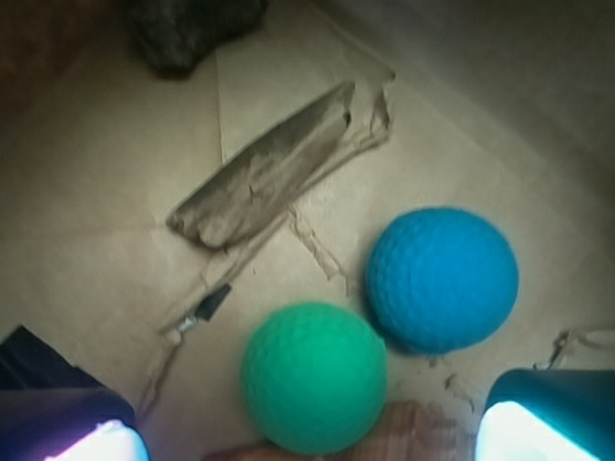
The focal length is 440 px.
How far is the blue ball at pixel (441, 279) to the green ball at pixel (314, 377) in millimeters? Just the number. 39
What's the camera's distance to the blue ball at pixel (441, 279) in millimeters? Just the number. 108
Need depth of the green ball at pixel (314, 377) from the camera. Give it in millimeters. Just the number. 103
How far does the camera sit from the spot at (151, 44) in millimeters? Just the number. 129
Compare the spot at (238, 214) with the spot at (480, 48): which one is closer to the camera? spot at (238, 214)
